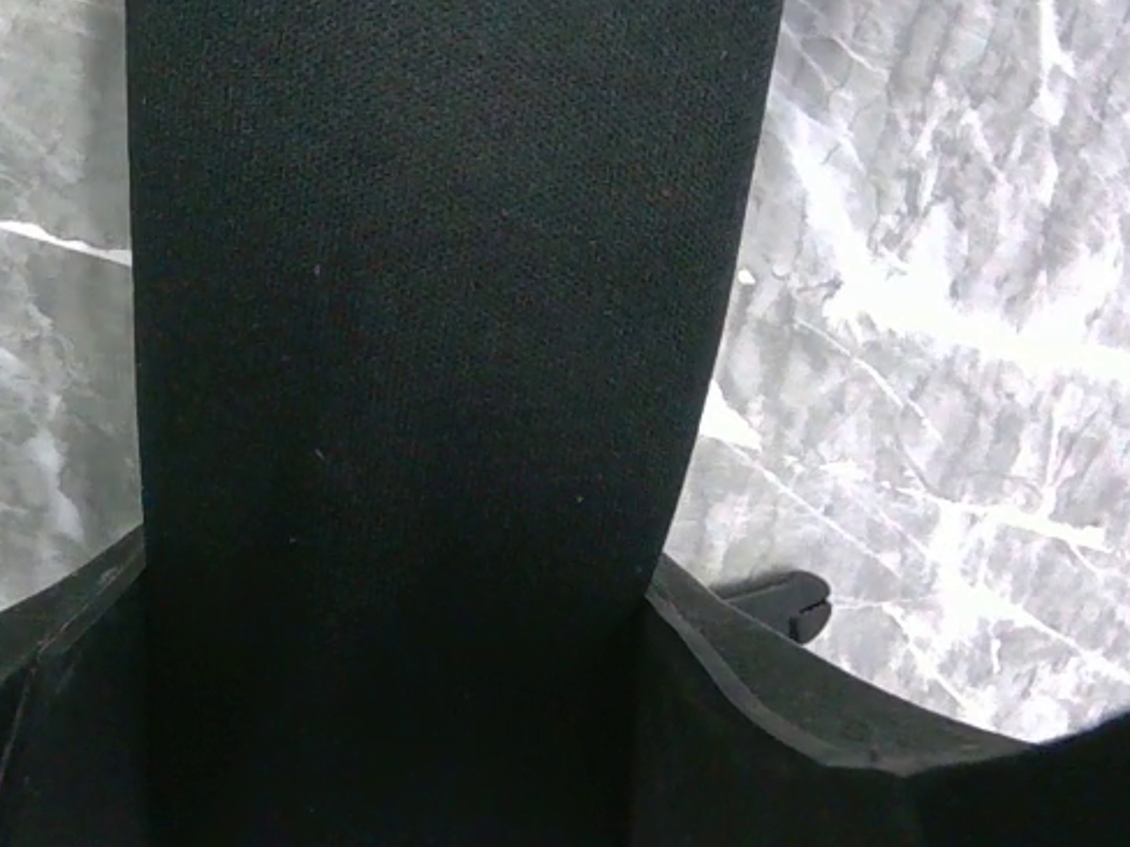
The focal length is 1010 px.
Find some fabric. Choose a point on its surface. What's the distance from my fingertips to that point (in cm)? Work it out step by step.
Where the fingertips would meet: pixel (398, 543), depth ≈ 14.9 cm
Fabric: pixel (450, 49), depth ≈ 9.7 cm
Forward = object depth - fingertip depth = 9.7 - 14.9 = -5.2 cm
Right of the fingertips ≈ 0.7 cm
Down from the fingertips ≈ -5.4 cm
Total distance = √(forward² + right² + down²) = √((-5.2)² + 0.7² + (-5.4)²) = 7.5 cm
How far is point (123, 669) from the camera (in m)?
0.112
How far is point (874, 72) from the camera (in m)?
0.177
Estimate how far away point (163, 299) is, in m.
0.104
